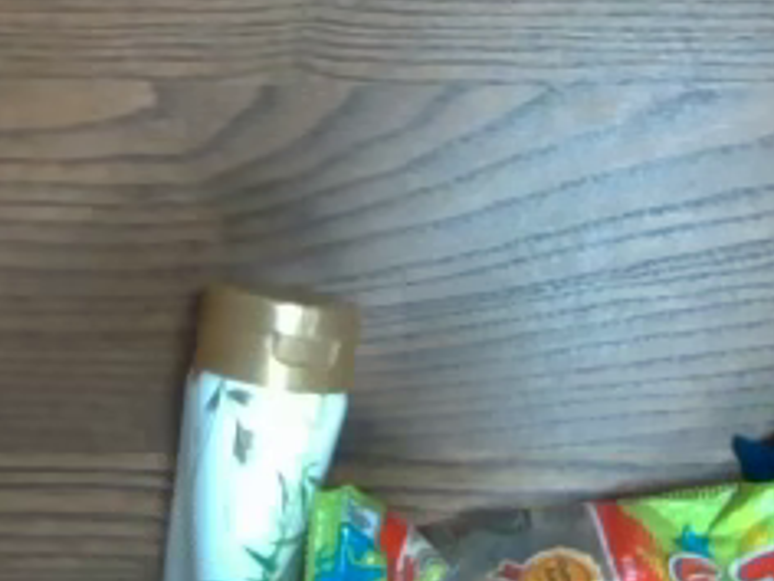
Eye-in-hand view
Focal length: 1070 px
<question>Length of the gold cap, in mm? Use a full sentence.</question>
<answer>The actual length of the gold cap is close to 46 mm.</answer>
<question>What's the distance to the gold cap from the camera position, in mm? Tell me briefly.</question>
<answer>The scene depth at the gold cap is 303 mm.</answer>
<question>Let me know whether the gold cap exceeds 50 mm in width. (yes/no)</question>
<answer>No</answer>
